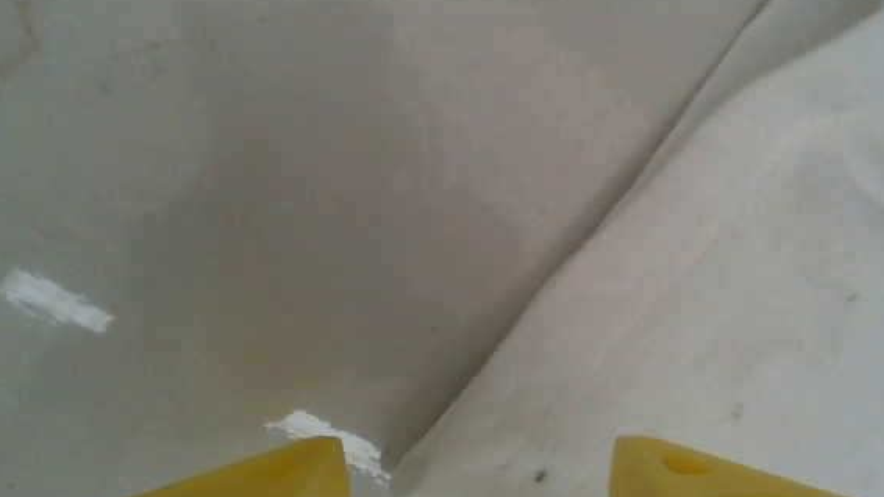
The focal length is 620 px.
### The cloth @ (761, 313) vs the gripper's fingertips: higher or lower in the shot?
Higher

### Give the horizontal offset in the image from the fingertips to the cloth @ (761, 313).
5.8 cm right

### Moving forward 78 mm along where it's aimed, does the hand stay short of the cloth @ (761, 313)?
No

